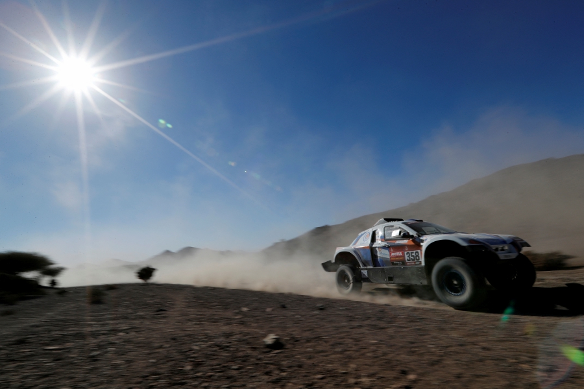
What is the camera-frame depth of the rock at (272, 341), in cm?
344.3
